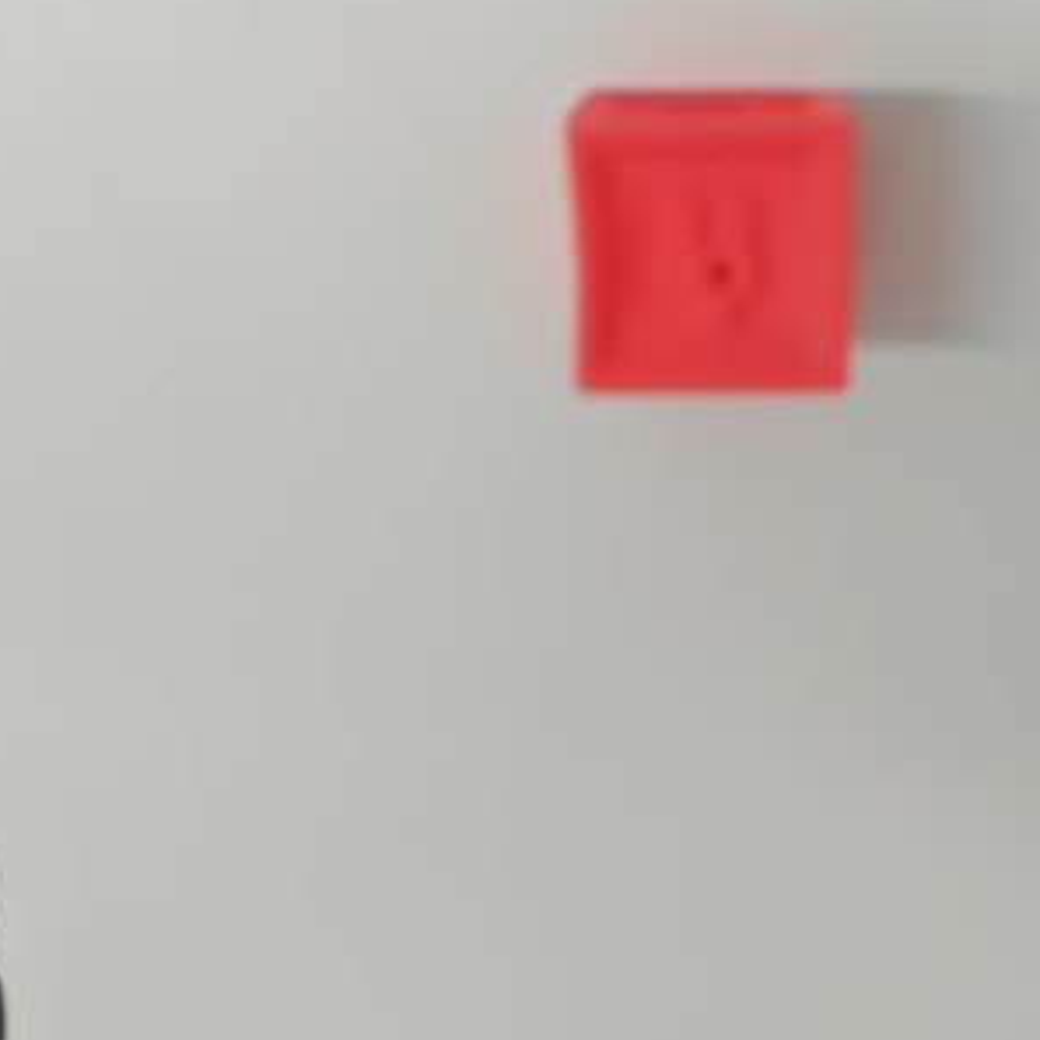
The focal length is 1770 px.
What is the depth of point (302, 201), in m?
0.380
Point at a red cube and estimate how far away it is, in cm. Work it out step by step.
Pixel: (712, 194)
Edges: (710, 96), (710, 390)
Size in the image = 390 − 96 = 294 px
True size ≈ 5.9 cm
Depth = focal length × true size ÷ size in the image = 1770 × 5.9 ÷ 294 = 35.5 cm
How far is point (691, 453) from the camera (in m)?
0.396
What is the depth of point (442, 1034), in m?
0.438
